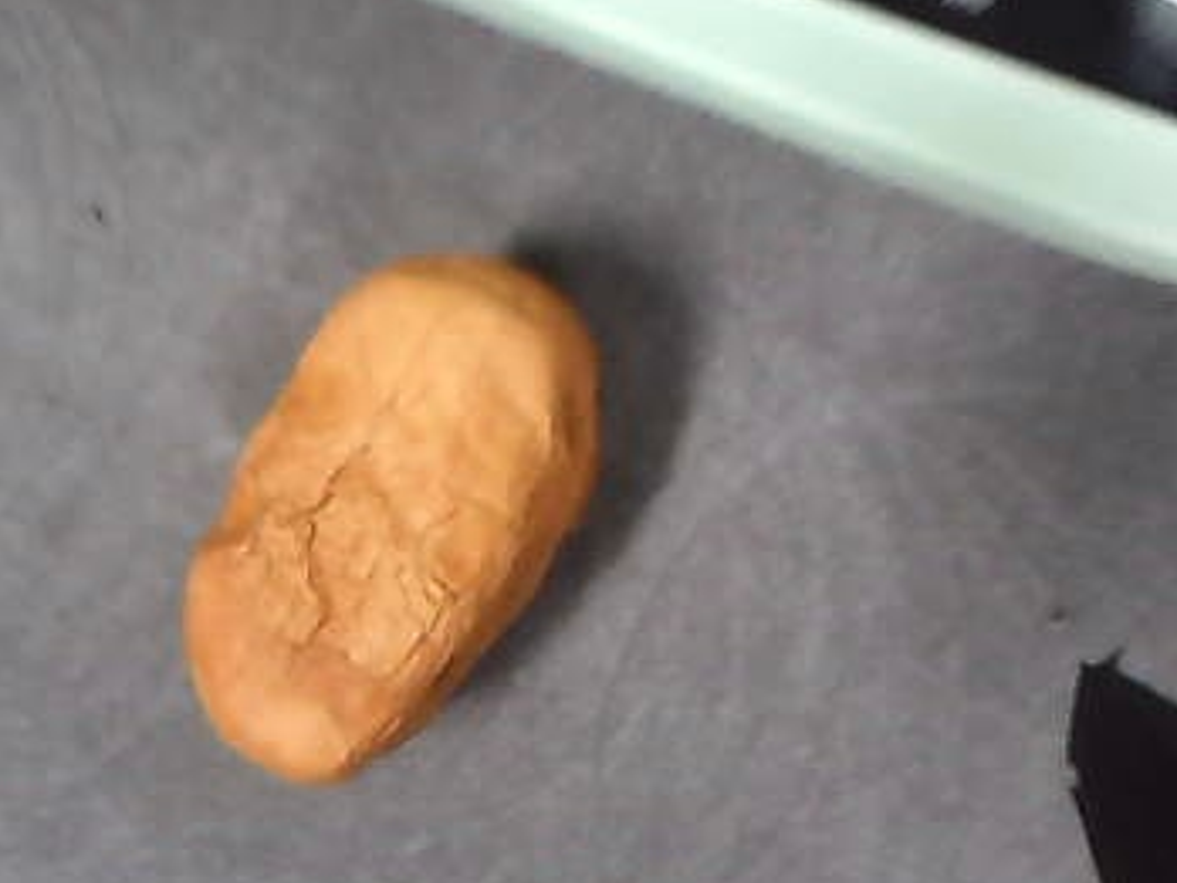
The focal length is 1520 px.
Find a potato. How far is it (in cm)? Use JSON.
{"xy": [417, 471], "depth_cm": 24.1}
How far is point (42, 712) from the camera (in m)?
0.307
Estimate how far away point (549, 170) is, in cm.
28.9
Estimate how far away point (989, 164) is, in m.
0.213
